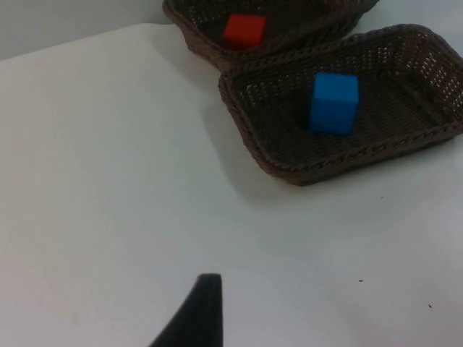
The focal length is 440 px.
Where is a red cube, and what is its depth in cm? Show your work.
Pixel: (243, 30)
Opposite edges: (224, 30), (263, 34)
Size in the image = √((263 - 224)² + (34 - 30)²) = 39 px
Actual size ≈ 5.2 cm
Depth = focal length · actual size / size in the image = 440 · 5.2 / 39 = 58.7 cm
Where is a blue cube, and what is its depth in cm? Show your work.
Pixel: (334, 103)
Opposite edges: (331, 134), (337, 73)
Size in the image = √((337 - 331)² + (134 - 73)²) = 61 px
Actual size ≈ 7.1 cm
Depth = focal length · actual size / size in the image = 440 · 7.1 / 61 = 51.2 cm
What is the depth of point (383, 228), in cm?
46.7
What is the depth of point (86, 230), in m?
0.48
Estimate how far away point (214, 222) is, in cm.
48.0
